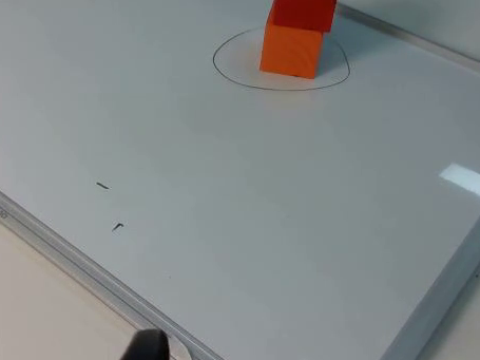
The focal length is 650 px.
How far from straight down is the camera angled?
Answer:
41°.
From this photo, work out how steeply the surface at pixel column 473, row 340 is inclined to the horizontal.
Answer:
0°.
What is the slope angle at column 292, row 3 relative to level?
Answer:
86°.
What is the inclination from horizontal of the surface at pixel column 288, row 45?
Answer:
90°.
